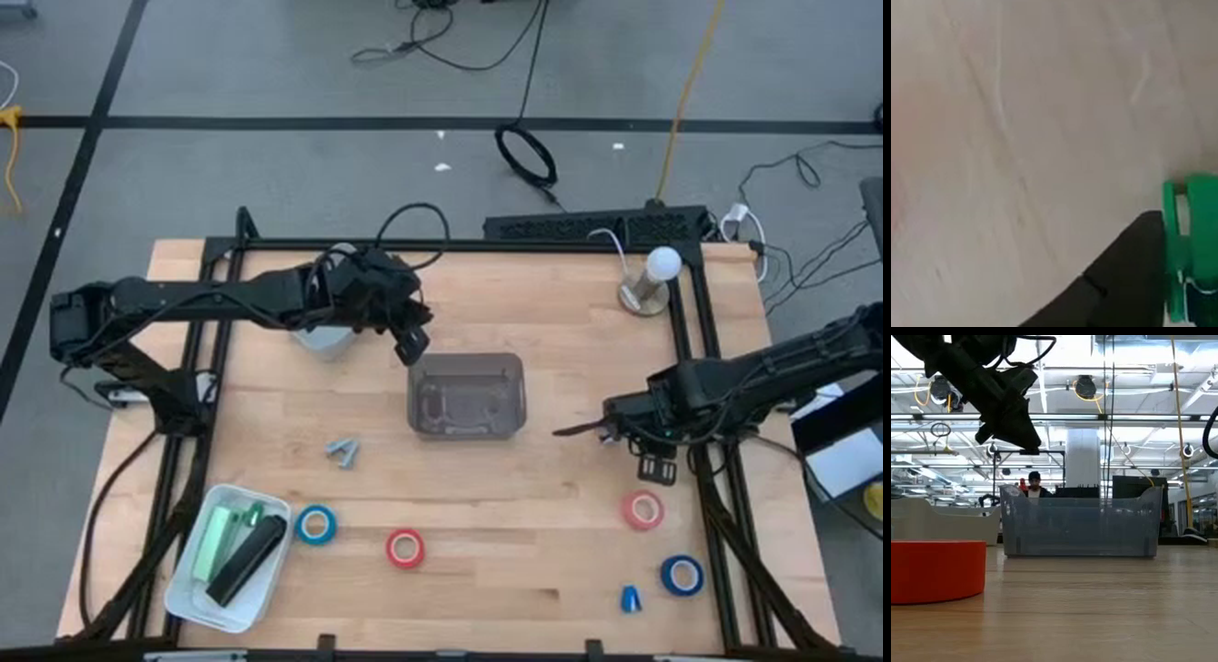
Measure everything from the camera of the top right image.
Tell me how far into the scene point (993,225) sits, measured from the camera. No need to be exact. Its depth is about 15 centimeters.
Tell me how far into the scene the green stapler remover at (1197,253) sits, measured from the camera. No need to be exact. Its depth is about 10 centimeters.
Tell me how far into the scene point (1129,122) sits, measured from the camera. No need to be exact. Its depth is about 13 centimeters.
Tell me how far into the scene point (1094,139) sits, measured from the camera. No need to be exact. Its depth is about 13 centimeters.
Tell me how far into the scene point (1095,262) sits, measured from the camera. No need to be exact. Its depth is about 8 centimeters.
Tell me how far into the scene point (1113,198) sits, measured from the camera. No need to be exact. Its depth is about 14 centimeters.
